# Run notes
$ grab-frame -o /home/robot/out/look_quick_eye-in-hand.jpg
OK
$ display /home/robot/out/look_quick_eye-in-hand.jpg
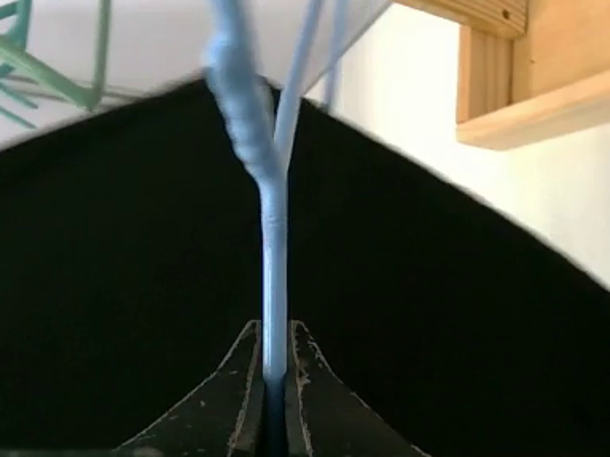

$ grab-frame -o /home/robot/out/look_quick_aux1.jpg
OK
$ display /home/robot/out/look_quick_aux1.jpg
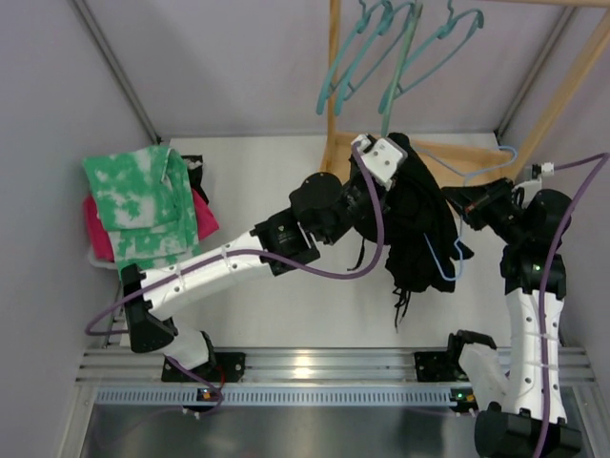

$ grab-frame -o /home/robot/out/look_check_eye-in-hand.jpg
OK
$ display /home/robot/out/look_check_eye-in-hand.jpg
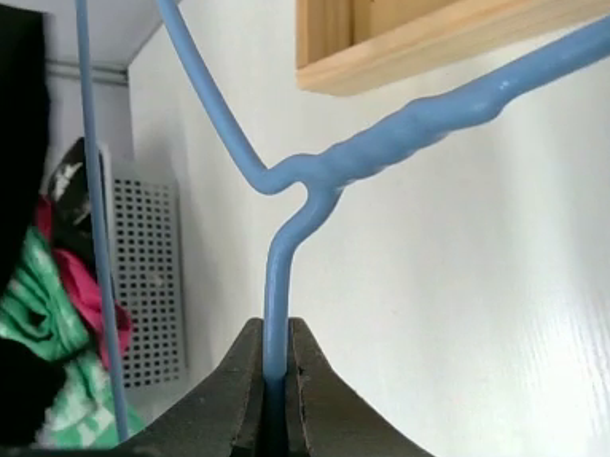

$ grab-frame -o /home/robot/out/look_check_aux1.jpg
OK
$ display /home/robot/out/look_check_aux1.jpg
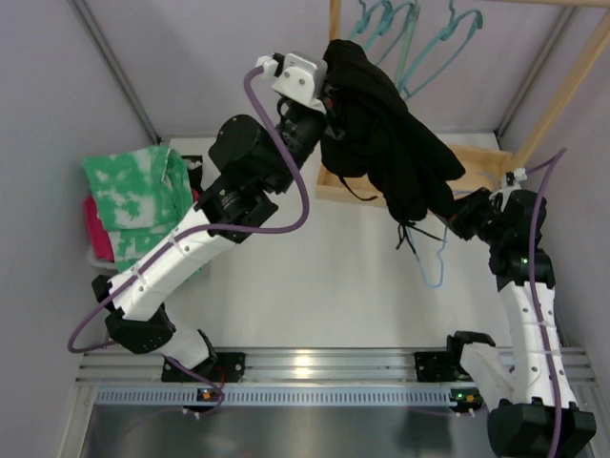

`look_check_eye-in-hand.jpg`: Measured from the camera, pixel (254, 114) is 25.9 in away.
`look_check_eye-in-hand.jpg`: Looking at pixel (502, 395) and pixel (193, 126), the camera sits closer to pixel (502, 395).
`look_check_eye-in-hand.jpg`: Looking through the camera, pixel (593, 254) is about 13.7 in away.
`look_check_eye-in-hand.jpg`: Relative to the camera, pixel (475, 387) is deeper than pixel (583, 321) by 2.4 in.
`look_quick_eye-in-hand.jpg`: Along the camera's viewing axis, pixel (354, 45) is 33.5 in out.
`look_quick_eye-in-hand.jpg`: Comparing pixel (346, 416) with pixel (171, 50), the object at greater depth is pixel (171, 50).
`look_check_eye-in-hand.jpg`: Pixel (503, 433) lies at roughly 15.5 in from the camera.
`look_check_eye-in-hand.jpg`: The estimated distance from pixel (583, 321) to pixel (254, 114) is 16.2 in.
